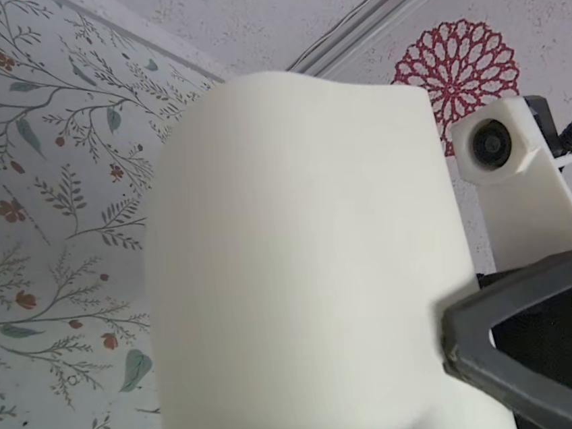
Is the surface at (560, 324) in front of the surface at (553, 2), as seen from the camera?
Yes.
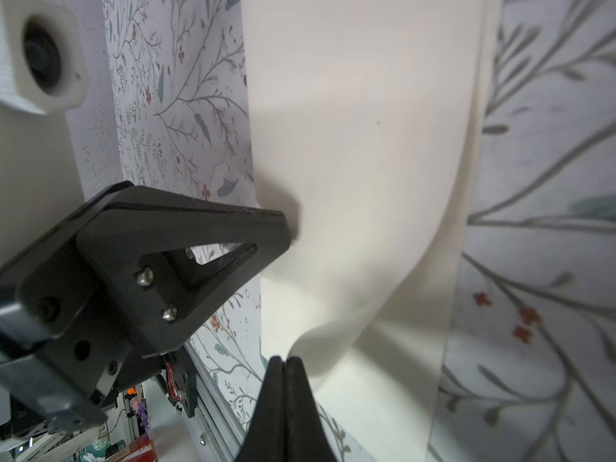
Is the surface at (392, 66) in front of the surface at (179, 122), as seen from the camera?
Yes.
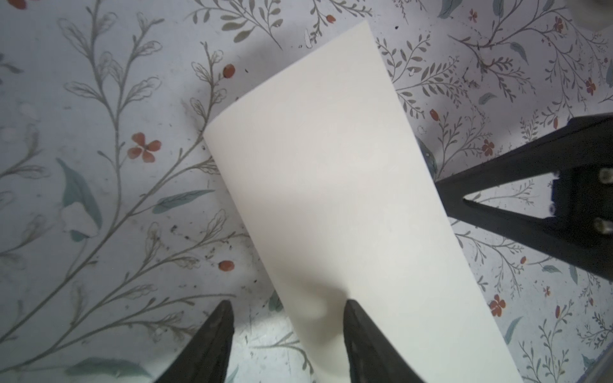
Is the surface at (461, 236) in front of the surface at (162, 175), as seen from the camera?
No.
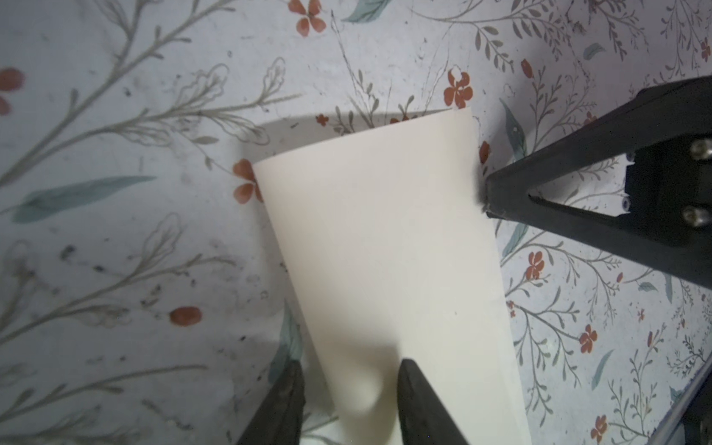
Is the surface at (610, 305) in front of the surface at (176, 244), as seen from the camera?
No.
